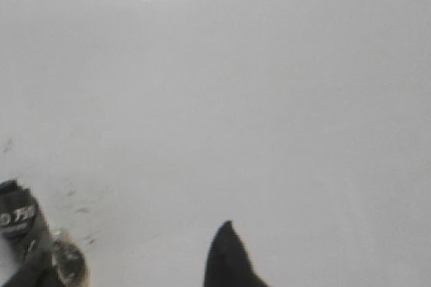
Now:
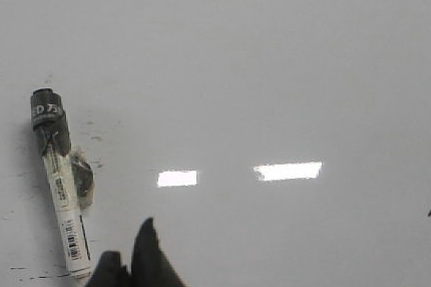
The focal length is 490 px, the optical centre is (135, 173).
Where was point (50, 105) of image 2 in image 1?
[18, 211]
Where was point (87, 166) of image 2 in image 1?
[76, 250]
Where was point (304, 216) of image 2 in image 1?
[339, 268]
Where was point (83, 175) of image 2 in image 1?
[73, 266]
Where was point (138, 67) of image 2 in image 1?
[123, 113]
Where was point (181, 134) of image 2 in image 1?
[187, 191]
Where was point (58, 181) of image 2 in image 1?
out of view
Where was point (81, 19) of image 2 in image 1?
[35, 56]
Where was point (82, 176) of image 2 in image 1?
[73, 267]
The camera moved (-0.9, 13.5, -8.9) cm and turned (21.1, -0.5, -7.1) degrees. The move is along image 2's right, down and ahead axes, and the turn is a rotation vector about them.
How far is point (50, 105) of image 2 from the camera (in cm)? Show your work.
Same point in image 1: (18, 211)
Lens distortion: small
Corrected for the turn = (18, 211) rotated by (-21.1, 0.5, 7.1) degrees = (-5, 389)
Shift in y = 389 - 105 = 284 px
Pixels from centre = 389 - 173 = 216 px
Depth = (focal length × move down - pixels from centre × move ahead) / shift = (490 × 13.5 - 216 × (-8.9)) / 284 = (6615 - (-1922.4)) / 284 = 8537.4 / 284 = 30.1 cm
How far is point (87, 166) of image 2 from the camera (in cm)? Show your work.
Same point in image 1: (76, 250)
Lens distortion: small
Corrected for the turn = (76, 250) rotated by (-21.1, 0.5, 7.1) degrees = (50, 446)
Shift in y = 446 - 166 = 280 px
Pixels from centre = 446 - 173 = 273 px
Depth = (focal length × move down - pixels from centre × move ahead) / shift = (490 × 13.5 - 273 × (-8.9)) / 280 = (6615 - (-2429.7)) / 280 = 9044.7 / 280 = 32.3 cm
